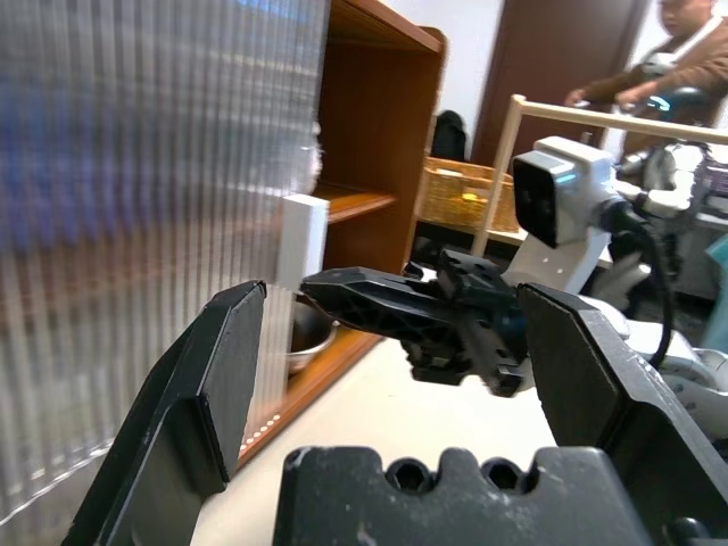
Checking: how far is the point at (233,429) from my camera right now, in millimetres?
Its depth is about 83 mm.

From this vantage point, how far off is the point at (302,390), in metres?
About 0.358 m from the camera.

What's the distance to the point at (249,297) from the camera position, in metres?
Roughly 0.097 m.

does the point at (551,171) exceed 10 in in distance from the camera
No

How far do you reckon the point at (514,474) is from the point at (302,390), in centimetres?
Close to 31.2 cm.

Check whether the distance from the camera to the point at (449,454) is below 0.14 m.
Yes

